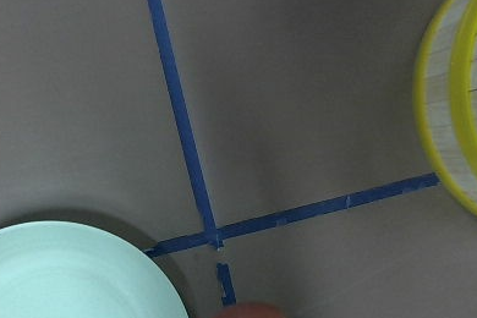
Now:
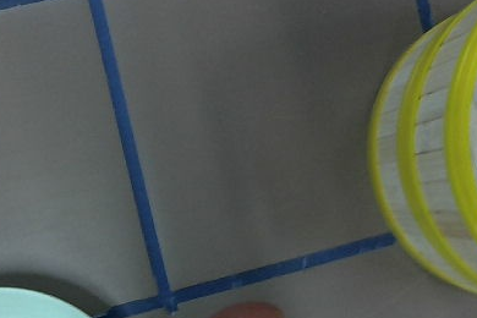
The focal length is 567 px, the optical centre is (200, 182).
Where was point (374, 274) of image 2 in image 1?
[415, 214]
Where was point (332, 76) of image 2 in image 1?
[379, 15]
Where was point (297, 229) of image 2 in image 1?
[341, 169]
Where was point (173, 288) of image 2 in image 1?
[218, 224]
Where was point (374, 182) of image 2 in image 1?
[419, 123]
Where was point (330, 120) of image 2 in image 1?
[376, 60]
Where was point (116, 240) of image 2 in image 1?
[162, 177]
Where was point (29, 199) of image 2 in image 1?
[76, 136]
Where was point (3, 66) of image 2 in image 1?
[48, 0]
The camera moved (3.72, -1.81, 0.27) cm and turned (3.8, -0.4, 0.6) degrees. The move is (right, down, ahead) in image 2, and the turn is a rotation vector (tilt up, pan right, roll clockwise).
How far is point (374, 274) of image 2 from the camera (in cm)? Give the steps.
Same point in image 1: (415, 214)
Lens distortion: small
With the camera's turn undone = (415, 214) rotated by (-3.8, 0.4, -0.6) degrees = (421, 250)
Disparity in x = 421 - 374 = 47 px
Pixels from centre = 421 - 200 = 221 px
Depth = (focal length * move right - pixels from centre * move ahead) / disparity = (567 * 3.72 - 221 * 0.27) / 47 = (2109.24 - 59.67) / 47 = 2049.57 / 47 = 43.6 cm
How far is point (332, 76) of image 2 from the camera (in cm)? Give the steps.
Same point in image 1: (379, 15)
Lens distortion: small
With the camera's turn undone = (379, 15) rotated by (-3.8, 0.4, -0.6) degrees = (379, 53)
Disparity in x = 379 - 332 = 47 px
Pixels from centre = 379 - 200 = 179 px
Depth = (focal length * move right - pixels from centre * move ahead) / disparity = (567 * 3.72 - 179 * 0.27) / 47 = (2109.24 - 48.33) / 47 = 2060.91 / 47 = 43.8 cm
